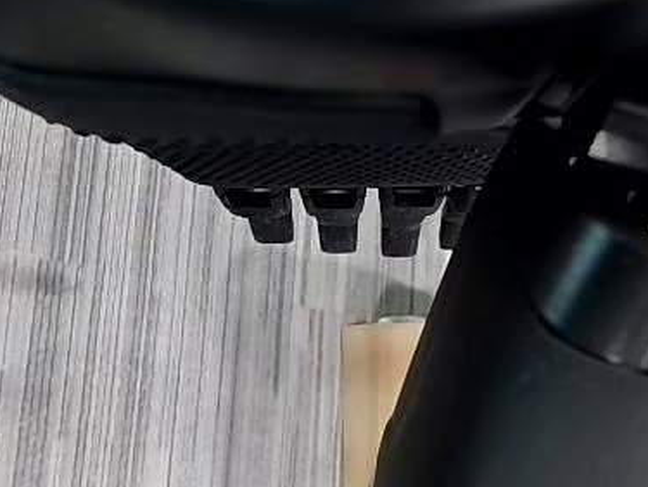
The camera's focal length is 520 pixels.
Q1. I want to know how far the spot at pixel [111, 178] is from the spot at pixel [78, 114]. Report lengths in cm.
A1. Approximately 59.5 cm.

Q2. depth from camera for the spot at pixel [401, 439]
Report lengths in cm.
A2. 7.1 cm.

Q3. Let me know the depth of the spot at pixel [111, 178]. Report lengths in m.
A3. Looks like 0.620 m.

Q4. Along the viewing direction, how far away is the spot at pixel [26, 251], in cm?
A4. Roughly 55.9 cm.

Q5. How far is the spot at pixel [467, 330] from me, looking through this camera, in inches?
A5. Roughly 2.4 in from the viewpoint.

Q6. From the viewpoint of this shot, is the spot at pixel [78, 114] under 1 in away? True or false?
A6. false

